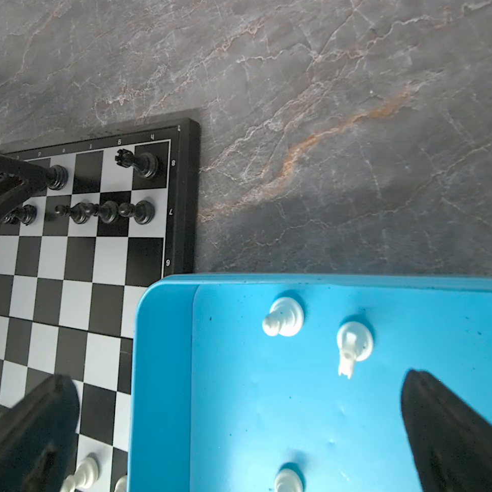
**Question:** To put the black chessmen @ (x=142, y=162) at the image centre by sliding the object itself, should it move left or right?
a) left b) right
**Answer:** b) right

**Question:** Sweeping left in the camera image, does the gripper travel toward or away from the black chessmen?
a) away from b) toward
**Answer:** b) toward

